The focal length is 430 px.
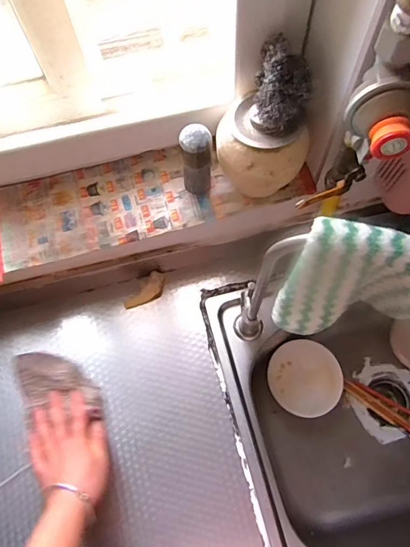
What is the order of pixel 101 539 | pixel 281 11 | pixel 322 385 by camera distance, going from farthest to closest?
pixel 322 385
pixel 101 539
pixel 281 11

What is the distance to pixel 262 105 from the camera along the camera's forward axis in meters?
0.437

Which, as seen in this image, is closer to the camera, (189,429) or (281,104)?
(281,104)

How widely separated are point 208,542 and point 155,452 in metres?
0.125

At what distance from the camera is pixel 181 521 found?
0.517 meters

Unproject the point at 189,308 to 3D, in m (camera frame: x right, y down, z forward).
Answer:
(-0.022, 0.053, 0.623)

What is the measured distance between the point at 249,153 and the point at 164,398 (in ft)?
1.099

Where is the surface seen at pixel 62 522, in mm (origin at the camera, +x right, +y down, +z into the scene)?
(-146, 254, 425)

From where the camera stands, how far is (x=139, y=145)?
584mm

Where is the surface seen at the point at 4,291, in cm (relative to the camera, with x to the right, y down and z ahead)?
(-27.4, 2.5, 58.2)

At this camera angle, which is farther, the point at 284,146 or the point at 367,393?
the point at 367,393

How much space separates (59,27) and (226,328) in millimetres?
402

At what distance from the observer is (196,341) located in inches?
23.67

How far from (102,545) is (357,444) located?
45.6 centimetres

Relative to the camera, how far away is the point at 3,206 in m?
0.559

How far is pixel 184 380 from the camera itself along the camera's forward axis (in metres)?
0.584

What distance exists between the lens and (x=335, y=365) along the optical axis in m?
0.707

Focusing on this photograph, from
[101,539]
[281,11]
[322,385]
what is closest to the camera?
[281,11]

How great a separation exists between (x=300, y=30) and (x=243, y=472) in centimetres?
52.3

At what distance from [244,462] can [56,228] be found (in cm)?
38.3

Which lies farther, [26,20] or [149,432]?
[149,432]

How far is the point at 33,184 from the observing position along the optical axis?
57.2 cm

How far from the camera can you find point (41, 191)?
22.36 inches
